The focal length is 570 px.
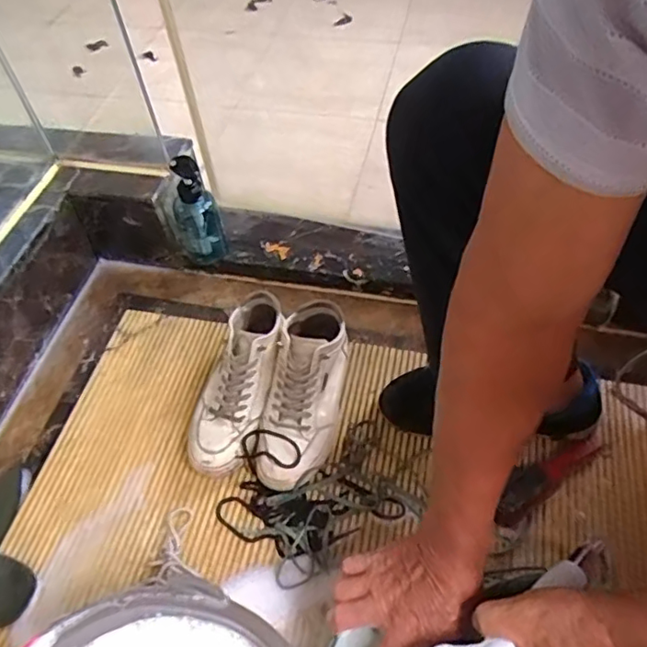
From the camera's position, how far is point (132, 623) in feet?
1.60

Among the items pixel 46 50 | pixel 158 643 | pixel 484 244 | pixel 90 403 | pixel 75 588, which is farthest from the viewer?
pixel 46 50

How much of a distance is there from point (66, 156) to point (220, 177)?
10.32 inches

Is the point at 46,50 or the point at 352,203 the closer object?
the point at 352,203

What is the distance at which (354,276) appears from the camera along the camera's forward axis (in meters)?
0.88

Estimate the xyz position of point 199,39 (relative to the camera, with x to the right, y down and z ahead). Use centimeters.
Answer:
(-28.6, -65.9, 131.1)

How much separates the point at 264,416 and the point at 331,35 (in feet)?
3.51

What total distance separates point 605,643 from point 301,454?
36.7 centimetres

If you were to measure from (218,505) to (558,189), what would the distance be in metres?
0.55

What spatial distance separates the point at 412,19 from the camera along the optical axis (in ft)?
4.71

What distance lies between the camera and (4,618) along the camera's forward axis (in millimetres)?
631

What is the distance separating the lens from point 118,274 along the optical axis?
96.0 centimetres

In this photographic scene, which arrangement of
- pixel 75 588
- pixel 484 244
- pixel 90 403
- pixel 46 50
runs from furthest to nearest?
pixel 46 50 → pixel 90 403 → pixel 75 588 → pixel 484 244

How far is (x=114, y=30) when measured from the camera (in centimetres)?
134.4

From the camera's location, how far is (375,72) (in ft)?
4.20

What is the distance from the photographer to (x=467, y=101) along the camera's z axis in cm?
47.1

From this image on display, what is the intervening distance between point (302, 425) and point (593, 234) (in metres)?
0.46

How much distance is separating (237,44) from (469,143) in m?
1.07

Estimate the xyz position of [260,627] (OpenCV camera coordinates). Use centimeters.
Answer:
(-5.0, 24.3, 45.3)

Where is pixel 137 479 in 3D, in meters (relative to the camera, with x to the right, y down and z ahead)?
(-0.239, 0.200, 0.728)

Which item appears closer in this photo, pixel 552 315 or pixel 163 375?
pixel 552 315

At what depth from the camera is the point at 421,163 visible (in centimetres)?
49.0

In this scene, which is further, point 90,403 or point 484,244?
point 90,403
